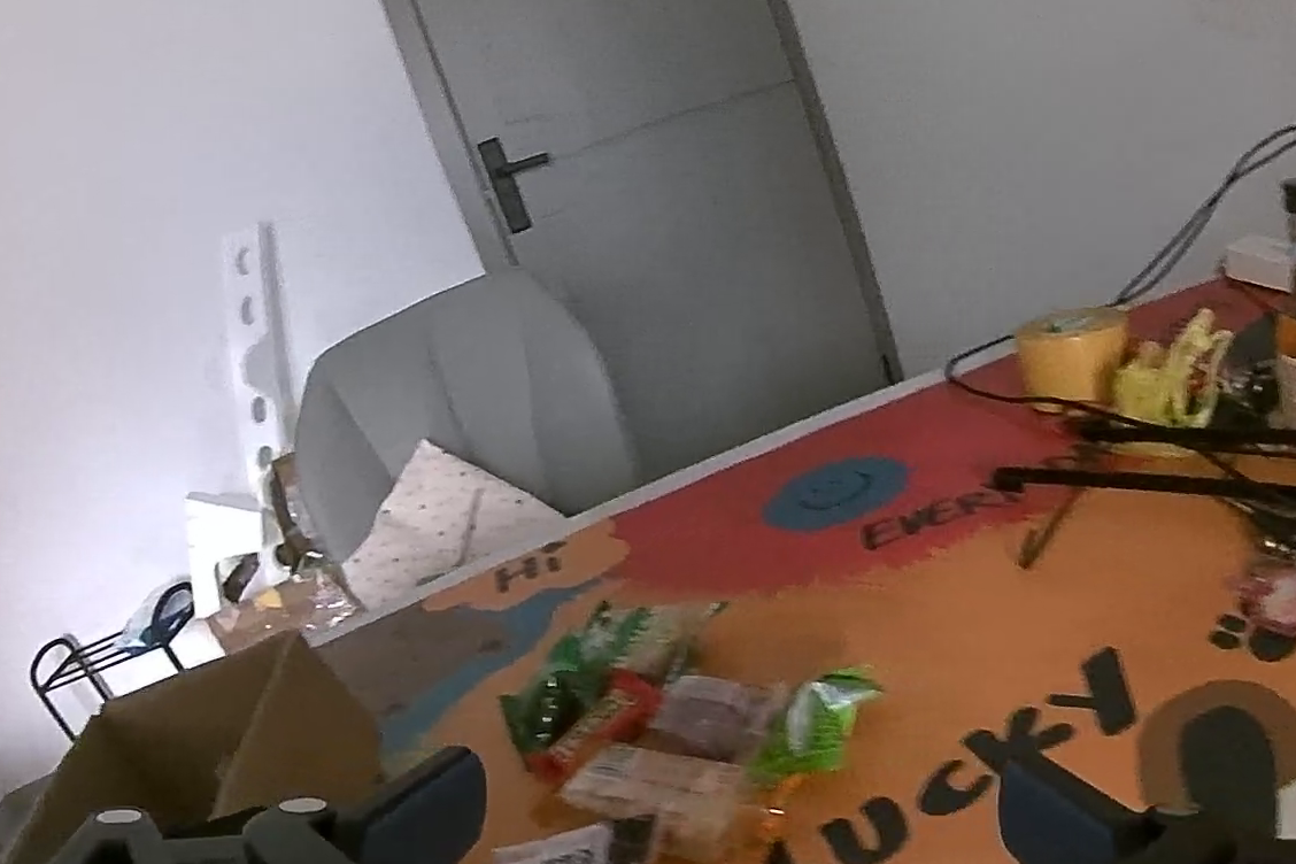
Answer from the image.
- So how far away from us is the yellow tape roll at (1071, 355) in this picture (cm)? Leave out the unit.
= 50.7
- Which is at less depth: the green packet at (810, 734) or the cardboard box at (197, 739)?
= green packet
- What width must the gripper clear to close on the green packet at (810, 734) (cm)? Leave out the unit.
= 2.8
